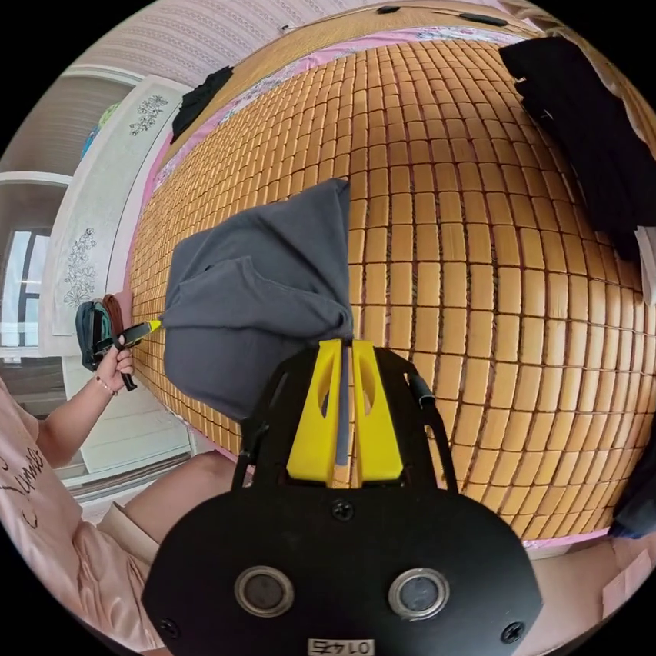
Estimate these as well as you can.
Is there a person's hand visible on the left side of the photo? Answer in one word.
Yes
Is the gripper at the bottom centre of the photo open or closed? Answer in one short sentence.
The gripper is closed or very nearly closed.
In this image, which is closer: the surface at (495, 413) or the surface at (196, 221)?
The surface at (495, 413)
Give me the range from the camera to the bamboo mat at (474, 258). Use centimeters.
Approximately 16.2 cm
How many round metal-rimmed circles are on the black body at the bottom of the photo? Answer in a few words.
Two circles
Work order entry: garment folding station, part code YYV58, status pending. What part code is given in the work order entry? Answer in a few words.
YYV58
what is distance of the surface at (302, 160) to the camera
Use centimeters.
Approximately 27.2 cm
